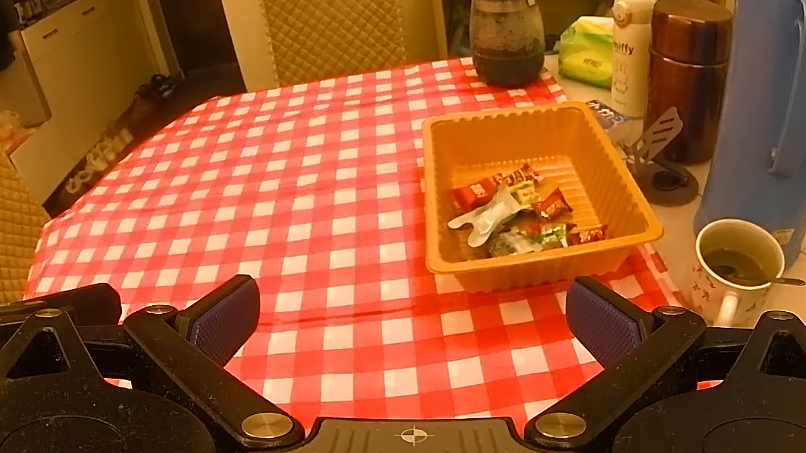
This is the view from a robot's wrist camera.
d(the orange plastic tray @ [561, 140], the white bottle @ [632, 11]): 8.2in
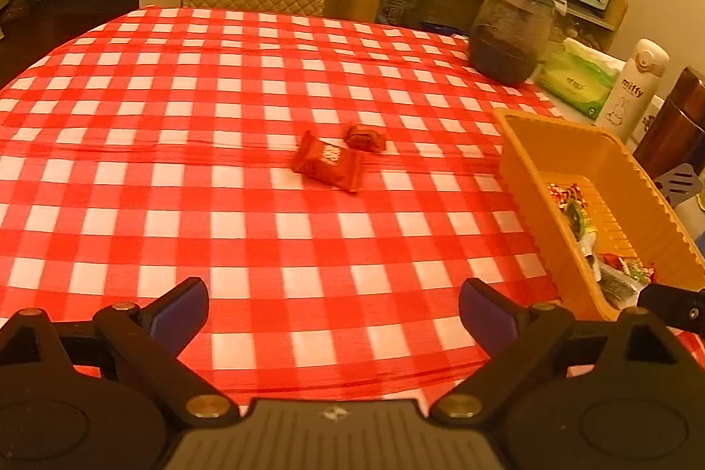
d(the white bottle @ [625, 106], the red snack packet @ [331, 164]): 19.5in
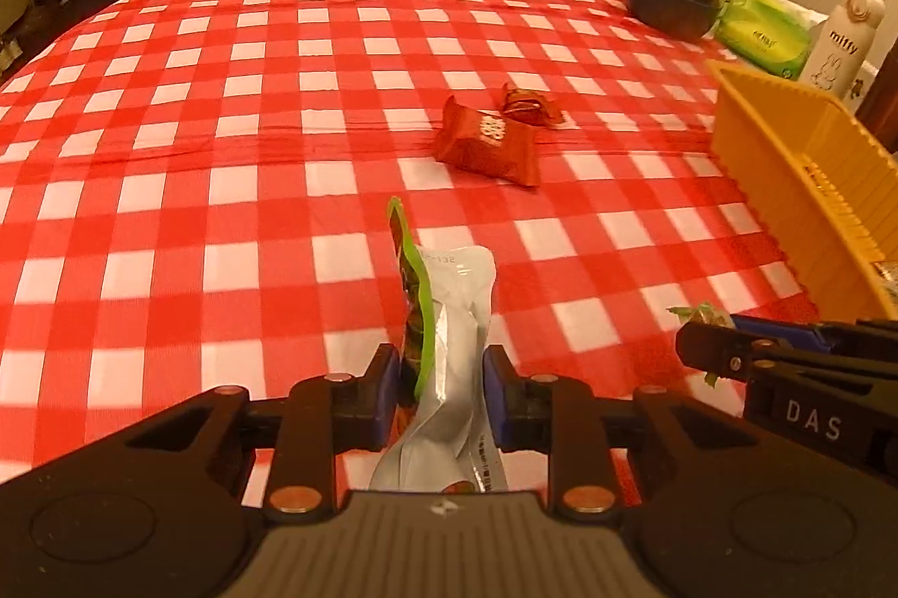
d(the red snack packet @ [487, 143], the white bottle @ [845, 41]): 19.8in
